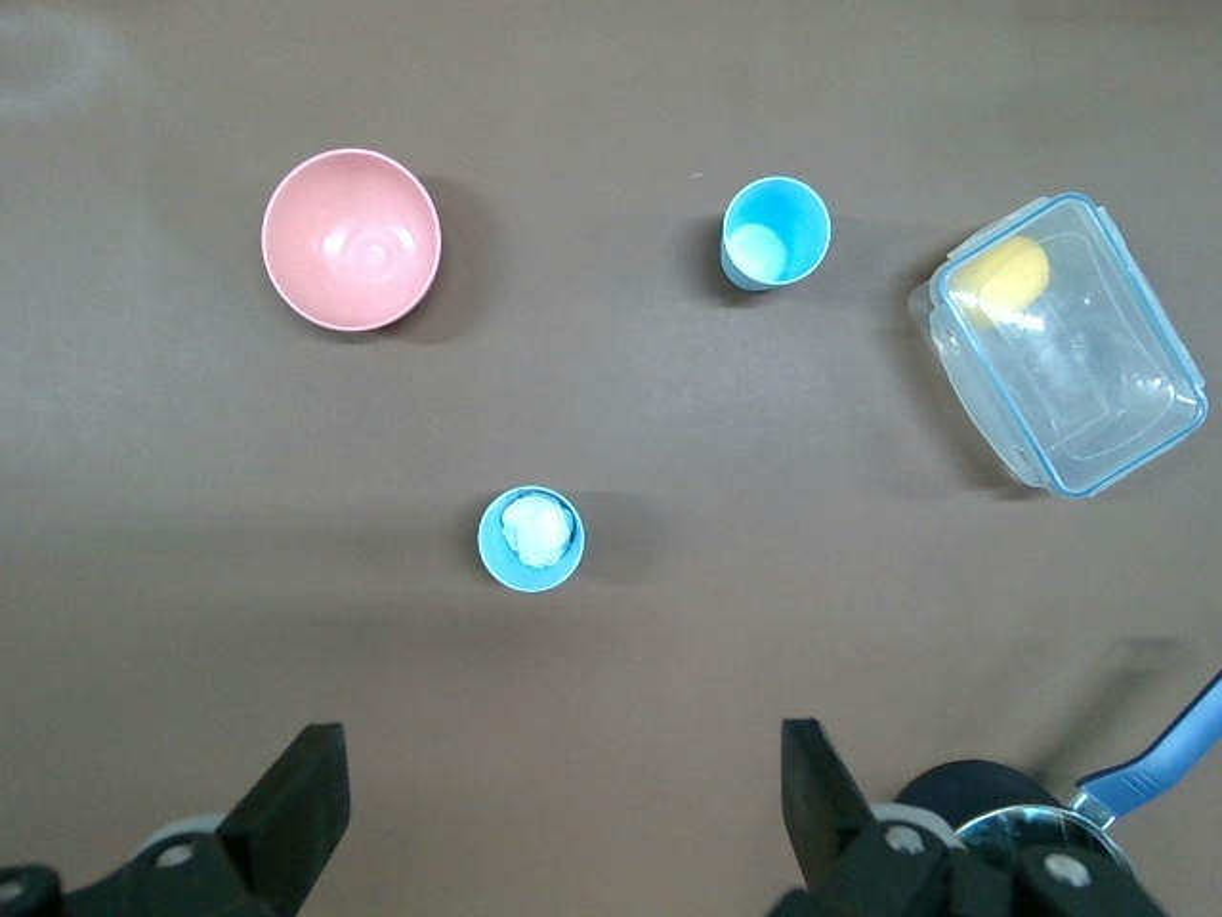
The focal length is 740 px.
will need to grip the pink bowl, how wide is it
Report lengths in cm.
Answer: Approx. 13.0 centimetres.
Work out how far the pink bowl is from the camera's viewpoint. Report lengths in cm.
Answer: Approx. 57.7 centimetres.
